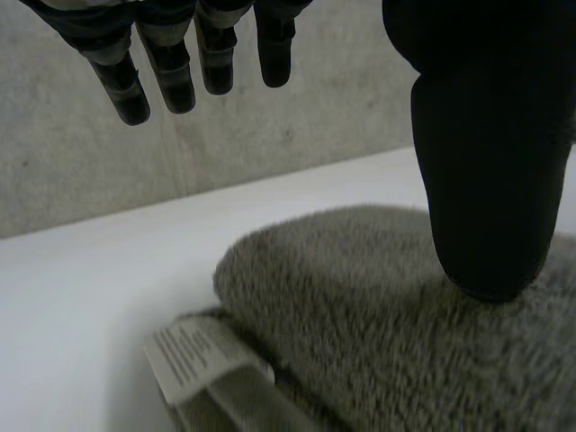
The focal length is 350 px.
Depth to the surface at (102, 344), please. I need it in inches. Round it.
10
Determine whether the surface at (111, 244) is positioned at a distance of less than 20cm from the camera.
No
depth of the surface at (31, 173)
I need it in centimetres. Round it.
51
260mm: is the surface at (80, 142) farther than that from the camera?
Yes
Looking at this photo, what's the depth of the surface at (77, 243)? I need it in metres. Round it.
0.46
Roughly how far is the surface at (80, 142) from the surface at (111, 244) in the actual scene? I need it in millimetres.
198
